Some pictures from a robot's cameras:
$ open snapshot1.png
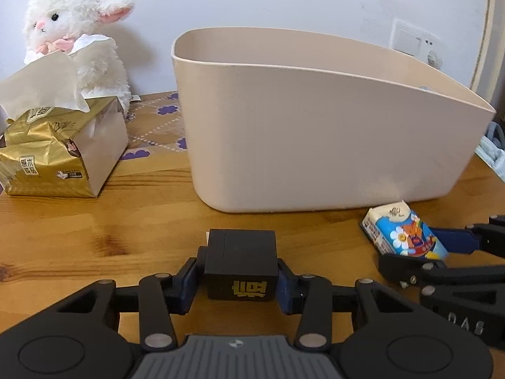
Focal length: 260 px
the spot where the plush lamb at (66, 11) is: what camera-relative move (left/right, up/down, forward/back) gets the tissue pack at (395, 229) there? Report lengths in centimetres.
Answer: left by 31.8, up by 24.6, forward by 3.4
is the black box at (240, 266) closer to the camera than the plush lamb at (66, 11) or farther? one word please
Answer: closer
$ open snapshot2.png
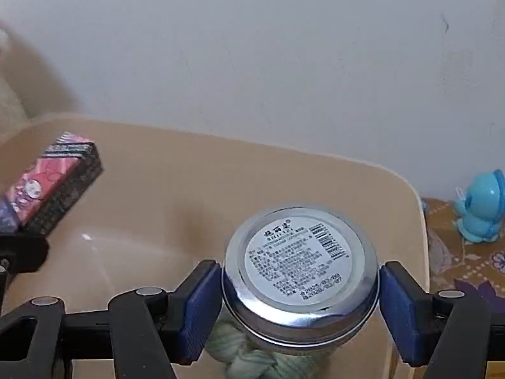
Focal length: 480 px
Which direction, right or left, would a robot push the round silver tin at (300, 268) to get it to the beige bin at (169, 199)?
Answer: left
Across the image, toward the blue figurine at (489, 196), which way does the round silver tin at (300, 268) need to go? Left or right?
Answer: right
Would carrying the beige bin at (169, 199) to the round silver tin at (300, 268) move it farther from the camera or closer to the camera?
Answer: closer
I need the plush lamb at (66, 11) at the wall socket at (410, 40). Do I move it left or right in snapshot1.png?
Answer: right
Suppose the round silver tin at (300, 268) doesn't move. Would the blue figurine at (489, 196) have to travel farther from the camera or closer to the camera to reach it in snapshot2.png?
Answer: closer
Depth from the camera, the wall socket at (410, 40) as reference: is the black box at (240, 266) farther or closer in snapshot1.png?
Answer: closer
